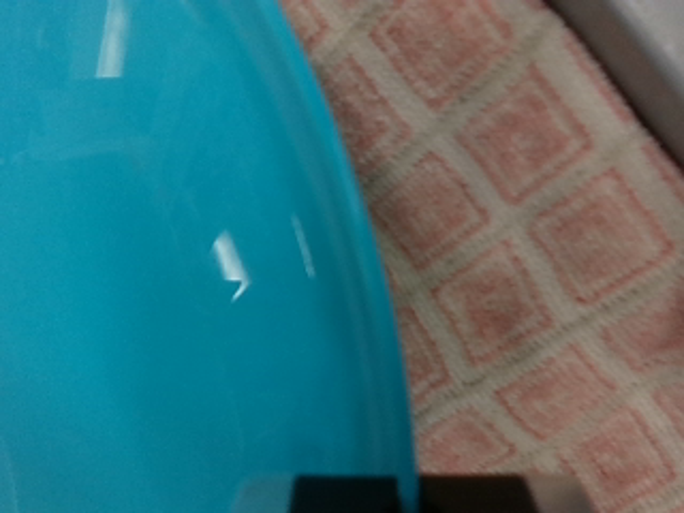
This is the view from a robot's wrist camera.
- real distance the spot at pixel (x=533, y=191) to the spot at pixel (x=428, y=244): 0.9 inches
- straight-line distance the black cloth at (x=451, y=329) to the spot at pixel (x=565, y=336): not in the image
- estimated depth of the spot at pixel (x=625, y=392): 4.8 inches
- cloth position in the image: (x=535, y=236)
